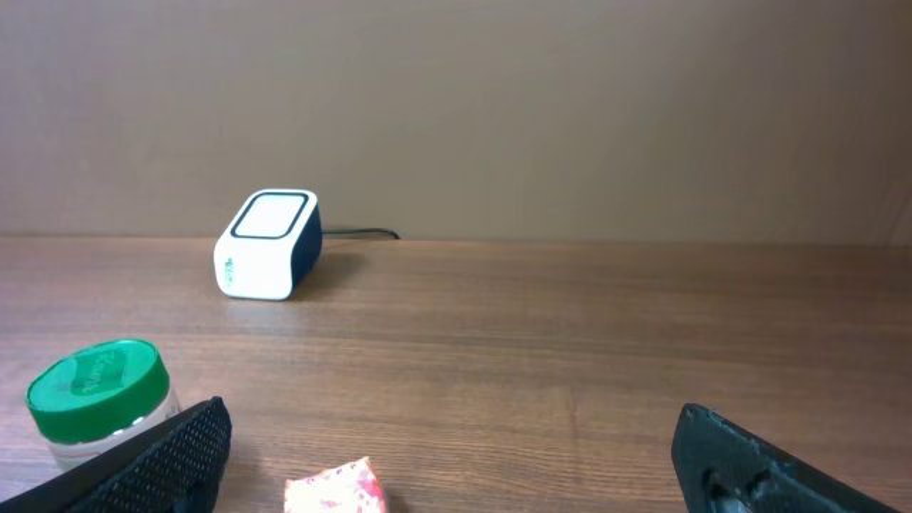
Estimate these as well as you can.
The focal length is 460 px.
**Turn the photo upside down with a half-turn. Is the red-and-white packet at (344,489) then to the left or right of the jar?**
left

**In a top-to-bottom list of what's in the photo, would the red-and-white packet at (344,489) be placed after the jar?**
yes

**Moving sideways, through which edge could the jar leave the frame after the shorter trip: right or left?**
left

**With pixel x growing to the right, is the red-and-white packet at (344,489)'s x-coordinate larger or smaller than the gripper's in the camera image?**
smaller

